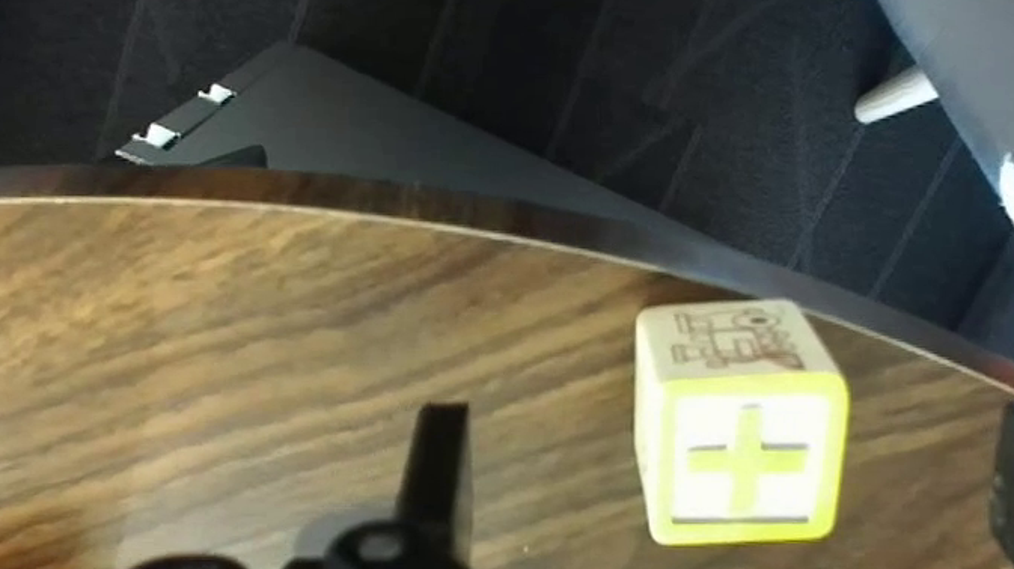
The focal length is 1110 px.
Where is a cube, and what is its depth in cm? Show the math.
Position in the image: (739, 380)
Opposite edges: (737, 301), (746, 540)
Size in the image = √((746 − 737)² + (540 − 301)²) = 239 px
Actual size ≈ 4.0 cm
Depth = focal length × actual size / size in the image = 1110 × 4.0 / 239 = 18.6 cm
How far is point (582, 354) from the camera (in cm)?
20.0
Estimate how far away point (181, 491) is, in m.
0.21
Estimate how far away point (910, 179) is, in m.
1.27
